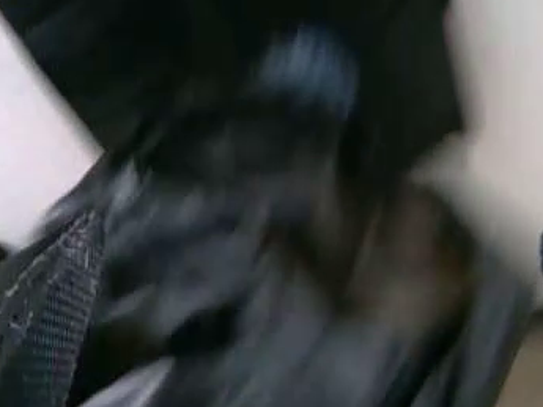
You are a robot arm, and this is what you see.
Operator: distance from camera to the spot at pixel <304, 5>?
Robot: From the lens, the spot at pixel <304, 5> is about 36.2 centimeters away.
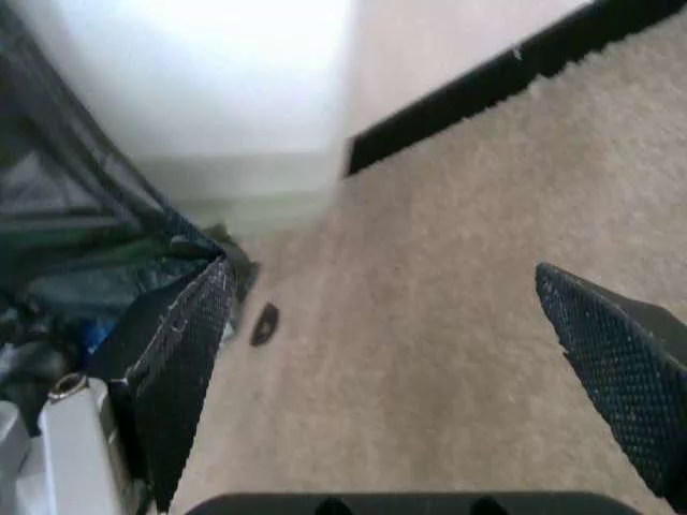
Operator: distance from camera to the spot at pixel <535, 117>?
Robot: From the lens, the spot at pixel <535, 117> is about 43.8 centimeters away.
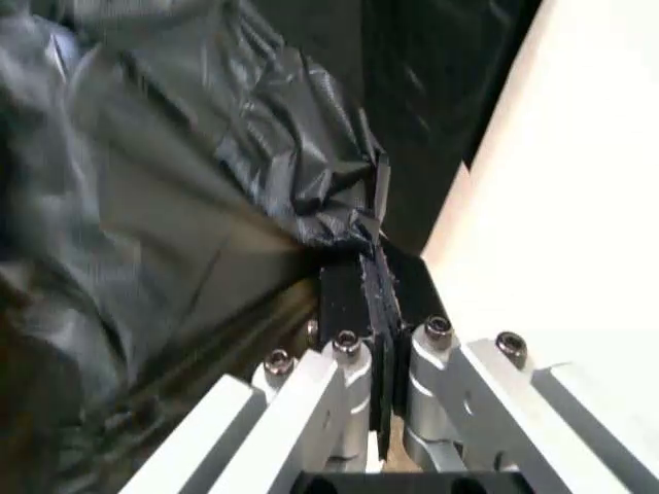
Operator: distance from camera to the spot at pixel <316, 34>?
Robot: From the lens, the spot at pixel <316, 34> is about 34.2 centimeters away.
